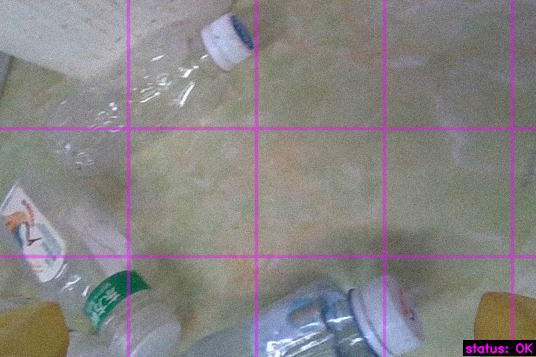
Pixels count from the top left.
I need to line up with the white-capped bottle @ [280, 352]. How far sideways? 6 millimeters right
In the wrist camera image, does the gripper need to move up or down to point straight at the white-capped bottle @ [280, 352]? down
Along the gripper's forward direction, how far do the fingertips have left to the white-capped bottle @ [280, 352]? 56 millimeters
